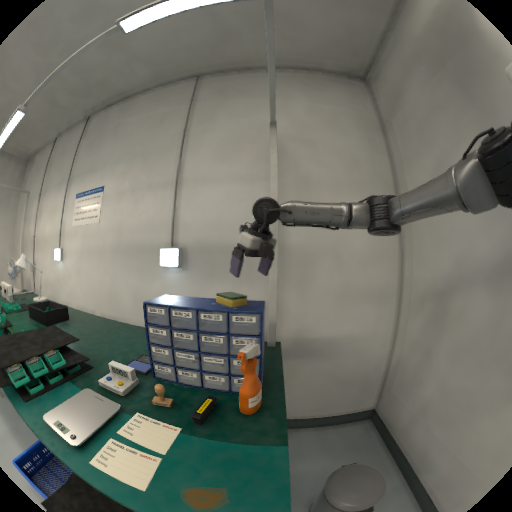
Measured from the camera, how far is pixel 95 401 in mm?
339

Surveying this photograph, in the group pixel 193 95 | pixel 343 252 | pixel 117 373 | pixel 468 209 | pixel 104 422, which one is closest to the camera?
pixel 468 209

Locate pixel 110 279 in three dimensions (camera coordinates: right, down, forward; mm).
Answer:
(-1037, 168, 1158)

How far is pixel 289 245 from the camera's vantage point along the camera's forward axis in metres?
1.06

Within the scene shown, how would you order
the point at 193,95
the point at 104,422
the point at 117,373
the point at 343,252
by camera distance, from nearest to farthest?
the point at 104,422, the point at 117,373, the point at 343,252, the point at 193,95

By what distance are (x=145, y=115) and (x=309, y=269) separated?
1702mm

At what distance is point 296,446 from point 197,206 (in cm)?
164.1

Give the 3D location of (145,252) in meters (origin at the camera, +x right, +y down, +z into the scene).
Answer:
(-0.699, -0.022, 1.133)

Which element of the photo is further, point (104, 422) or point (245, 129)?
point (245, 129)

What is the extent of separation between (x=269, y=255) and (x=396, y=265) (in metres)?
0.95

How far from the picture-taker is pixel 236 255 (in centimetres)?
51.3

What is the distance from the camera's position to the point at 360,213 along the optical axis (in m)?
0.46

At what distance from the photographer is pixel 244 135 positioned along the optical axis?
1.09m

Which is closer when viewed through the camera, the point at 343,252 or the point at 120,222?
the point at 343,252

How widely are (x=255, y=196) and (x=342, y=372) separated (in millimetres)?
1189

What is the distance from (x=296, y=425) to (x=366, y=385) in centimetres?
55.5

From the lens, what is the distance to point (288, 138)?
107.0 centimetres

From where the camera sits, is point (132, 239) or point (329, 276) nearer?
point (329, 276)

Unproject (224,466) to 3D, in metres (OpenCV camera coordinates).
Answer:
(-0.068, 0.452, 0.253)

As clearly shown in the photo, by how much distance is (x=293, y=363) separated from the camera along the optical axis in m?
1.05

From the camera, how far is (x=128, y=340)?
0.85 meters

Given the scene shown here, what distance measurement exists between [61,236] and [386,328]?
270.5cm

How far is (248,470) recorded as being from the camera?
0.807ft
